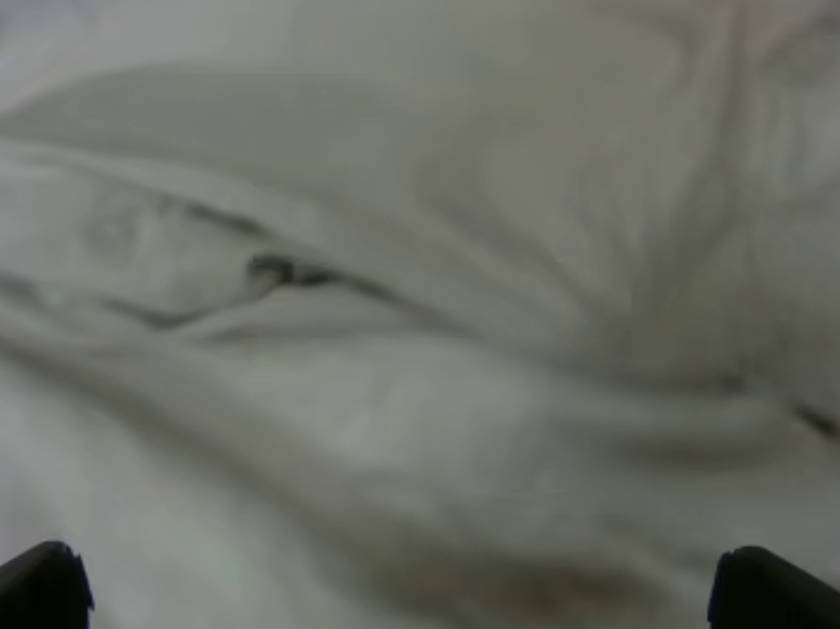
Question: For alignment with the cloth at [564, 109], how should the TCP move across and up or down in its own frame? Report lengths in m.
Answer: Right 0.042 metres; up 0.035 metres.

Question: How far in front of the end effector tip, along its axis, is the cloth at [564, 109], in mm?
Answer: 131 millimetres.

